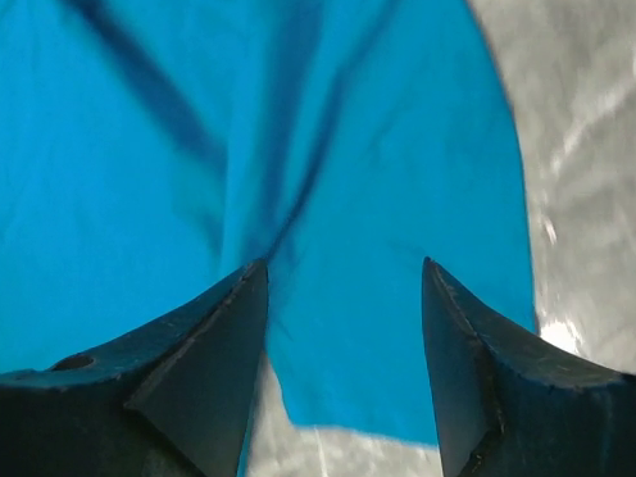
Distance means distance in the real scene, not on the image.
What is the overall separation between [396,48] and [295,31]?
2.31 inches

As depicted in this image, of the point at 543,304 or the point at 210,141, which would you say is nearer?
the point at 543,304

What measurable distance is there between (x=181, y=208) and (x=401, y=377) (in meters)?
0.188

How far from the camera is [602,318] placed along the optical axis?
0.742 ft

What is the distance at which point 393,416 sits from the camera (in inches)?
11.82

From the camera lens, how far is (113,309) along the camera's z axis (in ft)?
1.393

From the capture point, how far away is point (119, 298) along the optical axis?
0.417 m

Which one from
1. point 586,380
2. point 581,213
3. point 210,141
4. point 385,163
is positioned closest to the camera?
point 586,380

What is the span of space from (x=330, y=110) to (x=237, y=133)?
56mm

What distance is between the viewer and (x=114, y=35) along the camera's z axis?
354 mm

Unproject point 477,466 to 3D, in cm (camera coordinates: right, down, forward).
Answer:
(2.5, 3.5, 7.7)

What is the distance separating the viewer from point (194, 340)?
0.091m

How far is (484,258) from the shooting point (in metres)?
0.251

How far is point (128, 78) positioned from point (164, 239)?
0.114 meters

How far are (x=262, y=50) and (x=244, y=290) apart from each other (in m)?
0.198

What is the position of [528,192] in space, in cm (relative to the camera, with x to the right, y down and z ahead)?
(10.1, -2.2, 23.3)

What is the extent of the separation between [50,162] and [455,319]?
0.426 metres

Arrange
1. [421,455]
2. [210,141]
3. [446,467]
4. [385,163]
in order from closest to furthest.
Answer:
[446,467] < [385,163] < [421,455] < [210,141]

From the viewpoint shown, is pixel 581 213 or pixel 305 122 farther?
pixel 305 122

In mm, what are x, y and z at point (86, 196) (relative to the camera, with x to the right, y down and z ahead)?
(-184, -34, 415)

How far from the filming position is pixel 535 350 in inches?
3.21

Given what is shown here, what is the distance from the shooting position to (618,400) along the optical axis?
0.127 feet

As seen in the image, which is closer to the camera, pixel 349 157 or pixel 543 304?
pixel 543 304
